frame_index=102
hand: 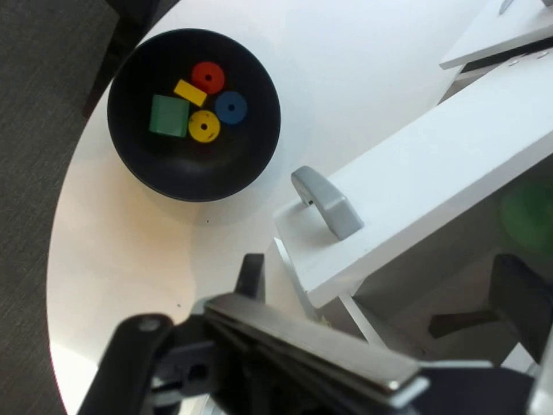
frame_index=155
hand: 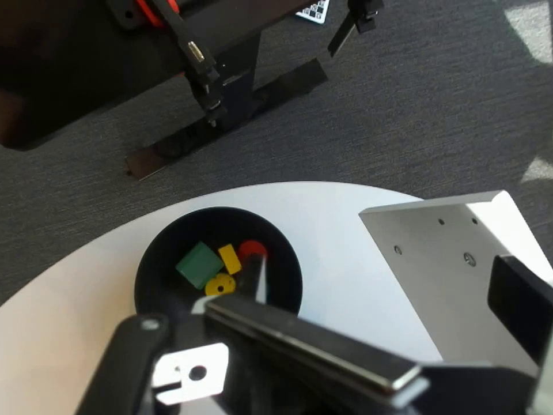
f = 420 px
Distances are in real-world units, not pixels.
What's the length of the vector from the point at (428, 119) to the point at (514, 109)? The distance of the point at (428, 119) from the point at (514, 109) is about 29.4 cm.
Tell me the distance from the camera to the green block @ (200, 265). The distance between the lens and the green block @ (200, 265) is 46.5 cm.
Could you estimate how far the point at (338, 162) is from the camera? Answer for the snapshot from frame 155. The z-distance from the camera to the point at (338, 162) is 123.6 cm.
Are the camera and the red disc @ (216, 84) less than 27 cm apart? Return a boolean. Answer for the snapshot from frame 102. false
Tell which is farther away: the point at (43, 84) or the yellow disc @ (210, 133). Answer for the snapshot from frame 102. Between the point at (43, 84) and the yellow disc @ (210, 133), the more distant from the lens is the point at (43, 84).
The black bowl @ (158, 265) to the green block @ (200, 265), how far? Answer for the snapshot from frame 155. The Euclidean distance from the black bowl @ (158, 265) to the green block @ (200, 265) measures 4.4 cm.
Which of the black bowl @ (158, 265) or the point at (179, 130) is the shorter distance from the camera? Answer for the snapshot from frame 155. The black bowl @ (158, 265) and the point at (179, 130) differ in depth, and the closer of them is the black bowl @ (158, 265).
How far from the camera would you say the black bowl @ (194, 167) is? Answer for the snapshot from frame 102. The black bowl @ (194, 167) appears at a camera distance of 48.2 cm.
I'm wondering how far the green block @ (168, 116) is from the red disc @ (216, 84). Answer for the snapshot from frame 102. A string stretched from the red disc @ (216, 84) to the green block @ (168, 116) would measure 6.3 cm.
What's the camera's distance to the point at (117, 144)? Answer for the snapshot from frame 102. The distance from the camera to the point at (117, 144) is 42.5 cm.
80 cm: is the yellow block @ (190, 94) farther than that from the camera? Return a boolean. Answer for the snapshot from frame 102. false
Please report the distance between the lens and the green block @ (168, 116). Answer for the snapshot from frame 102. The distance between the camera and the green block @ (168, 116) comes out to 45.6 cm.
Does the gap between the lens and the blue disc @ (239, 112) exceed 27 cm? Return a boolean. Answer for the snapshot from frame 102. true
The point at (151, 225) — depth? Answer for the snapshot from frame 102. From the look of it, the point at (151, 225) is 51.3 cm from the camera.
